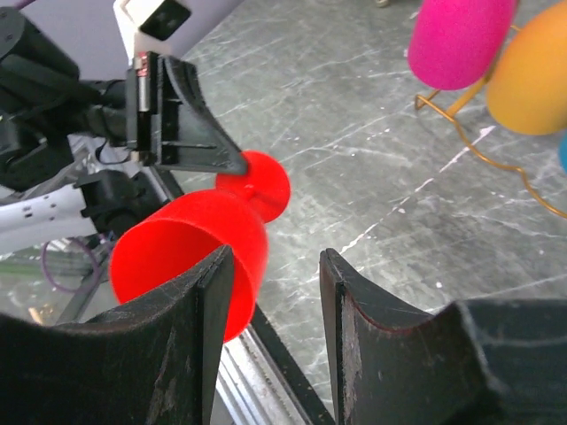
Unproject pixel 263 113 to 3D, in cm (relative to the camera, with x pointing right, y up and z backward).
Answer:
(-4.6, 16.8, -60.7)

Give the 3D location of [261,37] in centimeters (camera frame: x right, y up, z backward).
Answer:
(-5.3, 32.2, -64.8)

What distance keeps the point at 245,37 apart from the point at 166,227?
0.557m

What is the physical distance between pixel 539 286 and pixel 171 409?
1.608ft

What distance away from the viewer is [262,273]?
0.659 ft

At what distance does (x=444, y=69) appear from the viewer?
1.052ft

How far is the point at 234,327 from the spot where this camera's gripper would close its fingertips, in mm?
74

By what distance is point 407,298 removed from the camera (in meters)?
0.471

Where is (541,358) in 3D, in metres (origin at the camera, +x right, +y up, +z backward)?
(0.023, -0.013, -0.031)

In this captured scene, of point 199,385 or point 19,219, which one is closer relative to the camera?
point 199,385

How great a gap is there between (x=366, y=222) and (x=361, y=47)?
0.300m

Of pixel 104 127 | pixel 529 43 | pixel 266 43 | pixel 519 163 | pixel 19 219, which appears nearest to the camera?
pixel 529 43

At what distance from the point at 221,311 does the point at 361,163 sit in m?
0.439

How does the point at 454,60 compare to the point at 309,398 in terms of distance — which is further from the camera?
the point at 309,398

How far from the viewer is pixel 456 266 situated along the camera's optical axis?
46.2 cm

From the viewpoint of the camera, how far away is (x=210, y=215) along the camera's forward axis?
0.187 meters

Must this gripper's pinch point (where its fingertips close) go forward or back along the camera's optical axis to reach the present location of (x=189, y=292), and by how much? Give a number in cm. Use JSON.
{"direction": "back", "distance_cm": 5.6}

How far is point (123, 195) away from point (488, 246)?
0.512 meters

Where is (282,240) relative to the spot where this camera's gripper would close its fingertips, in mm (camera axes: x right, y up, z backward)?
(-9, -30, -394)

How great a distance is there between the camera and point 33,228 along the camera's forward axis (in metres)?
0.447

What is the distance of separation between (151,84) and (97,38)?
1.415 feet

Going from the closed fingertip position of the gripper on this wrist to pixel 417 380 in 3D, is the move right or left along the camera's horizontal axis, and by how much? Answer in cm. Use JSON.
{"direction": "right", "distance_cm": 2.3}

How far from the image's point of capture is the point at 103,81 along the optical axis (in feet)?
1.072

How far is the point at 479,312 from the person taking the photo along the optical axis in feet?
0.117

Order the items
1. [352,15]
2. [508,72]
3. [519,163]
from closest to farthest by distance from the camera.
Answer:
1. [508,72]
2. [519,163]
3. [352,15]

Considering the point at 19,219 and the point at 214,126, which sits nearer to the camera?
the point at 214,126

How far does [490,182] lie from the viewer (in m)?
0.474
